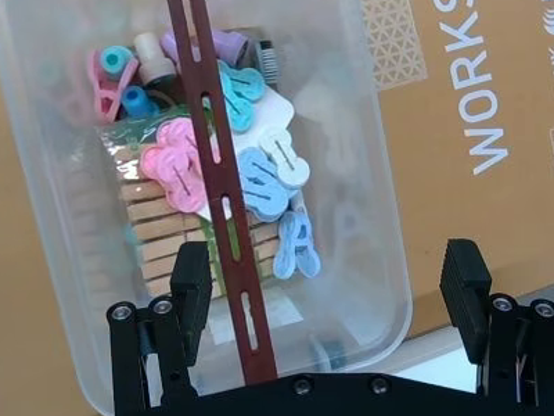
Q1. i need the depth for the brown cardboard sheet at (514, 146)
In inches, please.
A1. 19.0 in

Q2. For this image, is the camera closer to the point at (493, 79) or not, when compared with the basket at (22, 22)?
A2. no

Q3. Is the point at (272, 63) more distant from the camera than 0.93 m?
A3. no

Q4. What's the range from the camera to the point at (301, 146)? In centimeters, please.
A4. 43.9 cm

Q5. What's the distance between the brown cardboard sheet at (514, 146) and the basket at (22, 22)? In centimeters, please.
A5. 40.1 cm

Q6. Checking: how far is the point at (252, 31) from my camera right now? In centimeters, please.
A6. 43.0 cm

